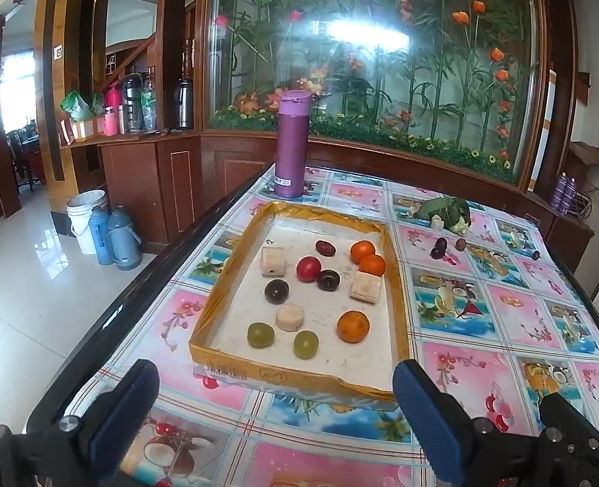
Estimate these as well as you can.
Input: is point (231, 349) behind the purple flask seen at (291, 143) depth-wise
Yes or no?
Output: no
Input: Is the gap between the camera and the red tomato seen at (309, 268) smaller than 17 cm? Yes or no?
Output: no
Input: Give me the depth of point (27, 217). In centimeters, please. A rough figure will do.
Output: 206 cm
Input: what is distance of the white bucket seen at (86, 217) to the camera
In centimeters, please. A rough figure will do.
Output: 142 cm
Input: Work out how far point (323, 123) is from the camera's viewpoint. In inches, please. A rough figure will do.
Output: 55 in
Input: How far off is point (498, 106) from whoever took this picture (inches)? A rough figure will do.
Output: 46 in
